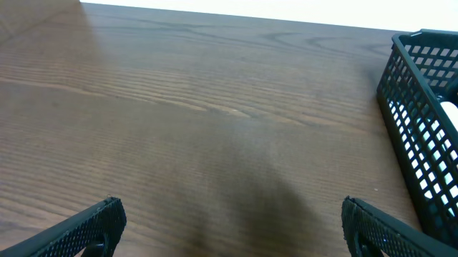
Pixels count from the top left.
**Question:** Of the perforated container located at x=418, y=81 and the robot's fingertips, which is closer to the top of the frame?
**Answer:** The perforated container located at x=418, y=81 is closer to the top edge than the robot's fingertips.

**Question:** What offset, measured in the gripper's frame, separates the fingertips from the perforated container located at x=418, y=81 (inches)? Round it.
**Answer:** It needs 8 in right, 0 in up and 6 in forward.

